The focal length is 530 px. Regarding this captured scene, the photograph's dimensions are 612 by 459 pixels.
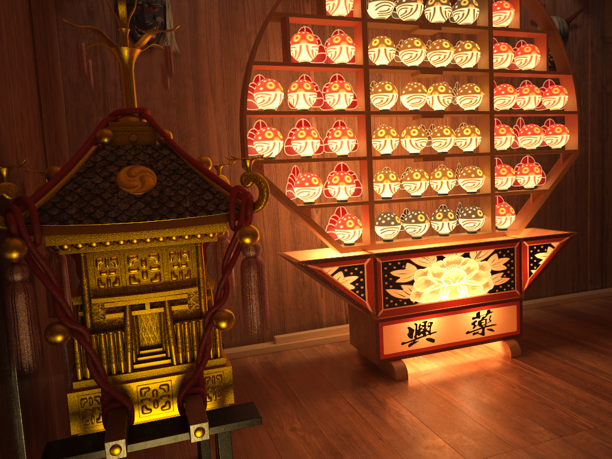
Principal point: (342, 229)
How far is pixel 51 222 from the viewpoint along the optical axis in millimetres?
1138

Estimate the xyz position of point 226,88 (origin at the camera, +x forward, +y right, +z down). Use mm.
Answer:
(2944, -647, -784)

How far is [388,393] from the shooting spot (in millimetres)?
2411

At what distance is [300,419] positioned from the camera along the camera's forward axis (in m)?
2.19

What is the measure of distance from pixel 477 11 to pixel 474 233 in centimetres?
117

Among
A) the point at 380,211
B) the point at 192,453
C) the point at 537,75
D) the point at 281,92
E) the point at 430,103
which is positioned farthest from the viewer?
the point at 380,211

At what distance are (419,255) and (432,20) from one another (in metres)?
1.22

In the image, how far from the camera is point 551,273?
389 centimetres

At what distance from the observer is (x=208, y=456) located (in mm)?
1763

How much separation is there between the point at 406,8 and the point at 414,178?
84 centimetres

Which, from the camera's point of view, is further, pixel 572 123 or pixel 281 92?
pixel 572 123

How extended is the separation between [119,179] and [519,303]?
88.7 inches

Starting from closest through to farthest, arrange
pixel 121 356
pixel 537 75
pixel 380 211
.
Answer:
pixel 121 356
pixel 537 75
pixel 380 211

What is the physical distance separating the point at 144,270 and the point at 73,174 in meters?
0.28

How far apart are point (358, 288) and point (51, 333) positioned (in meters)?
1.54

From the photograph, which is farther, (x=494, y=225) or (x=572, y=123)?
(x=572, y=123)

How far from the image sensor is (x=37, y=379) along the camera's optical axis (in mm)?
1511

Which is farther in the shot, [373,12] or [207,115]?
[207,115]

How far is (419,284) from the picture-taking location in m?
2.63

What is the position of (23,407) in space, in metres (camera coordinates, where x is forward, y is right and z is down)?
(1.28, -0.78, 0.43)

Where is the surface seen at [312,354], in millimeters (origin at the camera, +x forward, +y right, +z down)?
(2985, -170, 704)

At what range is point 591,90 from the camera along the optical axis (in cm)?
387

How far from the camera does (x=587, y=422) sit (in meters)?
2.06
